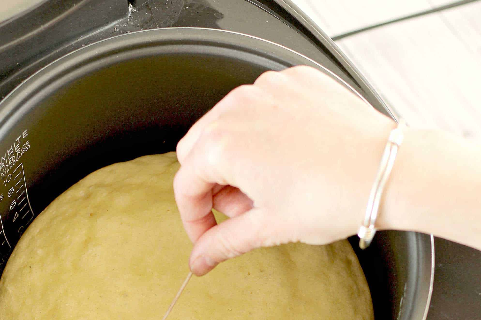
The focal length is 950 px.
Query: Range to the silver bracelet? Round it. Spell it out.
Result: Forty-three centimetres
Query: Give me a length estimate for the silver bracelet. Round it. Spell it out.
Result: Six centimetres
